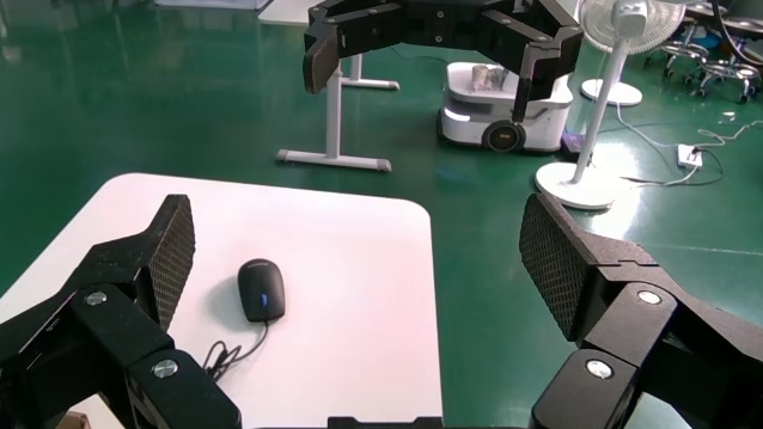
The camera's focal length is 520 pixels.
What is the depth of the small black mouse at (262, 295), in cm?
62.2
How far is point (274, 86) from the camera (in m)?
2.98
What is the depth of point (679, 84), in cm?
302.5
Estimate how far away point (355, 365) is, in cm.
59.5
